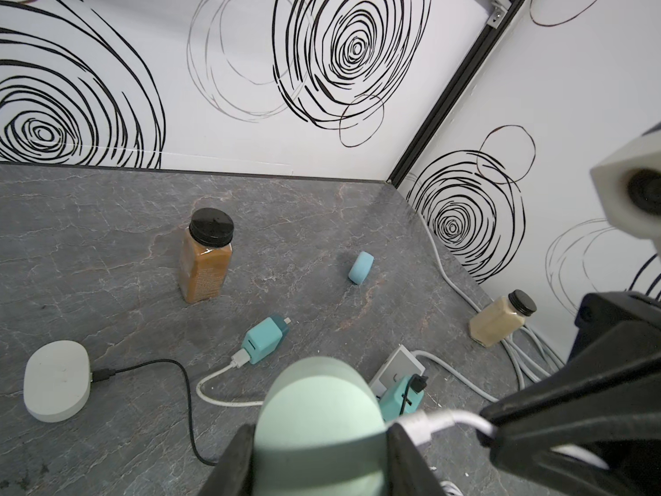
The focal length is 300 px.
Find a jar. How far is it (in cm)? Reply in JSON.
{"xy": [205, 250], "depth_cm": 30.4}
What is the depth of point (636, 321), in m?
0.129
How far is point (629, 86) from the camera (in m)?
0.509
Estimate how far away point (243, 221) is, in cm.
48.2
